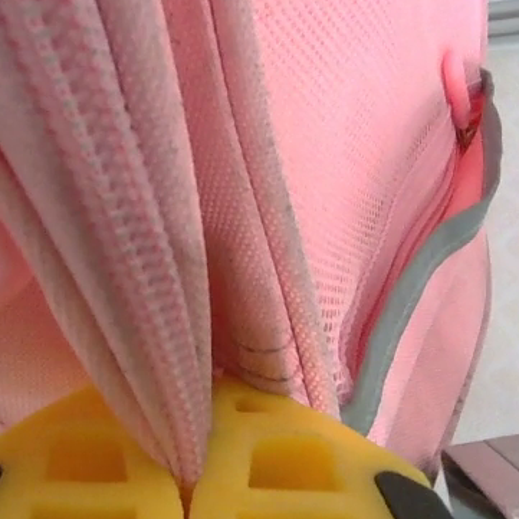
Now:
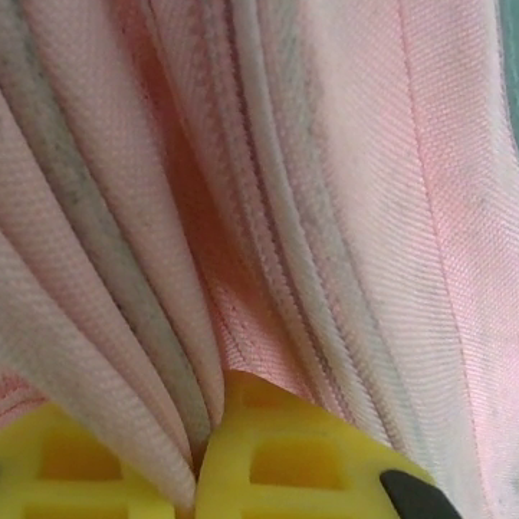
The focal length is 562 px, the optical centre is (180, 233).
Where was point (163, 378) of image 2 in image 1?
moved
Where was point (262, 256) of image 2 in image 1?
moved
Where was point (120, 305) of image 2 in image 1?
moved
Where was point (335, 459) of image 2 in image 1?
on the gripper
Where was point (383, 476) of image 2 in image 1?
on the gripper
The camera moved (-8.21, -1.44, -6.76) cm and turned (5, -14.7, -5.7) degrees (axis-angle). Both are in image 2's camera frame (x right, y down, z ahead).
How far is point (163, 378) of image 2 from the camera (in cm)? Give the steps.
Match in image 1: it moved, so can't triangulate
Depth by eye ≈ 7.6 cm
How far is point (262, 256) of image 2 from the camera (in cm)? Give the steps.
Match in image 1: it moved, so can't triangulate
Depth by eye ≈ 8.7 cm
